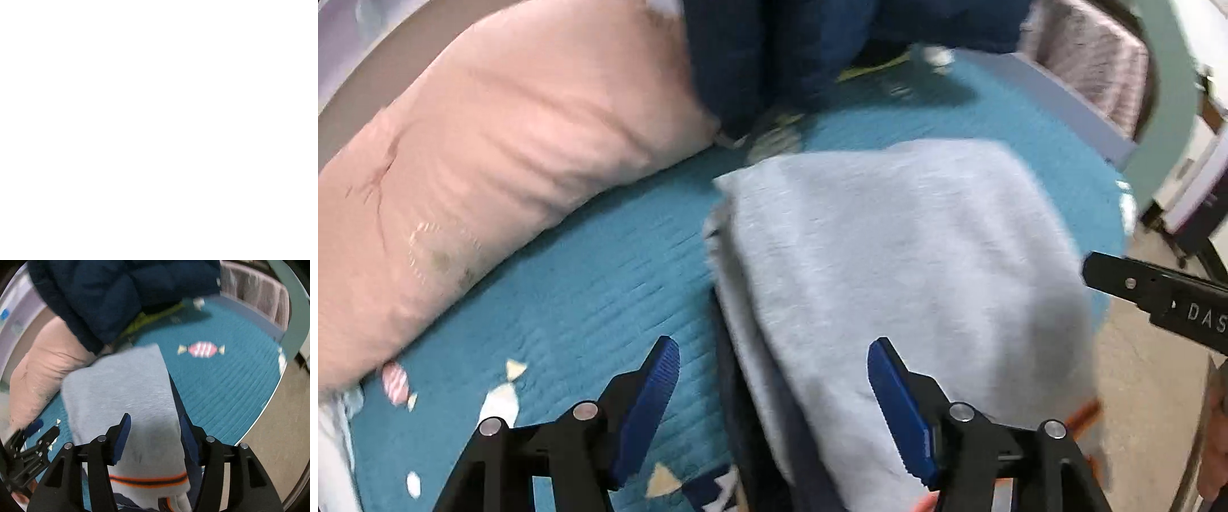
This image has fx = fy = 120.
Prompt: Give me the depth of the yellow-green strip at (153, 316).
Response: Roughly 49.4 cm from the viewpoint.

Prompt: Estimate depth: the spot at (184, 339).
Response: It's 40.2 cm away.

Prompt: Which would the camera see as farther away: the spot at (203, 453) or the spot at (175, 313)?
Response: The spot at (175, 313), it's more distant.

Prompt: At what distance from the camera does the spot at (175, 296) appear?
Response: The spot at (175, 296) sits about 34.0 cm away.

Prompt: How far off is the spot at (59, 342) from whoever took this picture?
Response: That's 34.8 cm.

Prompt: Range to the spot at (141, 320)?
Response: The depth is 47.8 cm.

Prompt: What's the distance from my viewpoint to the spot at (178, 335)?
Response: I'd say 42.0 cm.

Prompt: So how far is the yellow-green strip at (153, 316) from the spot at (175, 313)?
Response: ~11.2 cm

